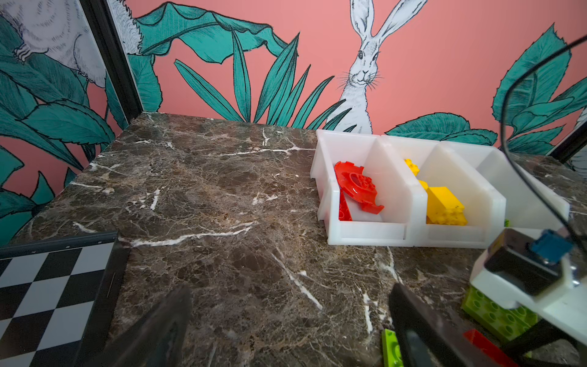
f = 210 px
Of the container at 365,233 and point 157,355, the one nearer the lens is point 157,355.
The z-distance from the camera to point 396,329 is 9 cm.
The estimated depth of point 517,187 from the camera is 36 cm.
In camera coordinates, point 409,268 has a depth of 28 cm.
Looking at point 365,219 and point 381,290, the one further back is point 365,219.
